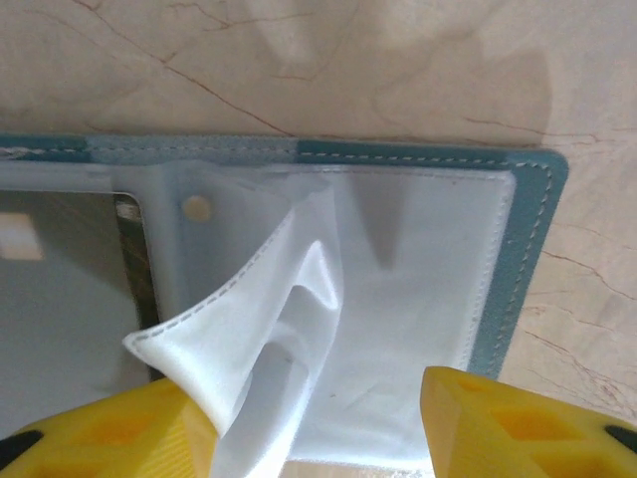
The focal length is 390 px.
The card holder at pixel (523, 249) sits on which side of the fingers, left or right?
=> Right
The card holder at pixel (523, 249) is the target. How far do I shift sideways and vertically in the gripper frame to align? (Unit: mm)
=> 51 millimeters right and 27 millimeters up
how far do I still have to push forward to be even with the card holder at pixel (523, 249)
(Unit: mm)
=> 19 millimeters
